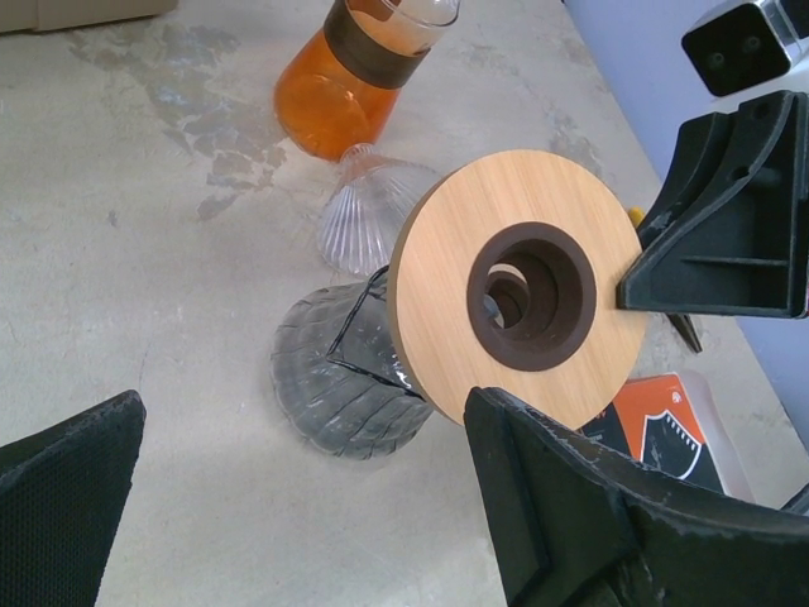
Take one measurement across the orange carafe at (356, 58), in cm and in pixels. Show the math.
Physical size: about 6.7 cm
Edge pixels: (316, 33), (400, 87)
Size in the image = sqrt((400 - 316)^2 + (87 - 33)^2) = 100 px
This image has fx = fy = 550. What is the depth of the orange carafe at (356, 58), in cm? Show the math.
Depth = focal length * physical size / size in the image = 550 * 6.7 / 100 = 36.9 cm
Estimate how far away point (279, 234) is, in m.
0.376
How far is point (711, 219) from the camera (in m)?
0.244
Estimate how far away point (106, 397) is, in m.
0.286
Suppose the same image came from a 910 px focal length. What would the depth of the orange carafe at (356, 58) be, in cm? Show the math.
Depth = focal length * physical size / size in the image = 910 * 6.7 / 100 = 61.0 cm
